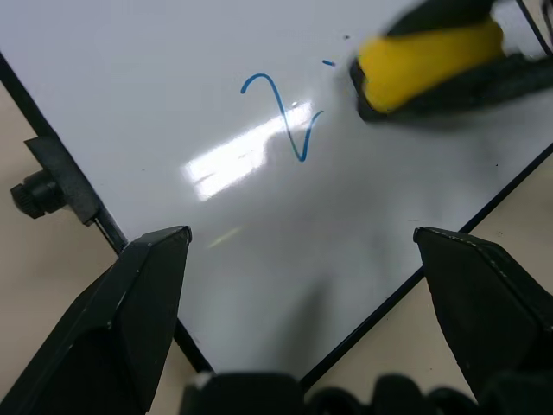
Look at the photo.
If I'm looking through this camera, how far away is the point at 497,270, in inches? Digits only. 2.7
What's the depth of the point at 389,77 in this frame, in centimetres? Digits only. 14.9
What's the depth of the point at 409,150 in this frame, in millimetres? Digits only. 172
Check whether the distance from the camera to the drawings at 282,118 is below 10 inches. yes
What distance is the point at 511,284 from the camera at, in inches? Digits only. 2.6
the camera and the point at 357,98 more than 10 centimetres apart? yes
